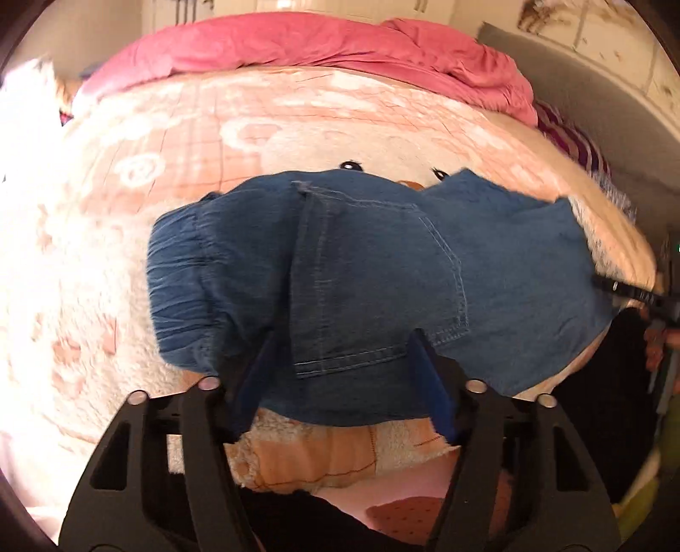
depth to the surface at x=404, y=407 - 11.7 cm
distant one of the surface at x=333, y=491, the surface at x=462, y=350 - the surface at x=462, y=350
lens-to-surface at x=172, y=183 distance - 21.4 cm
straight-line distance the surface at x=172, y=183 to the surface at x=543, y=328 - 35.9 cm
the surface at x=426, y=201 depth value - 19.2 cm
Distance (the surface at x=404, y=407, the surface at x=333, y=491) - 6.1 cm
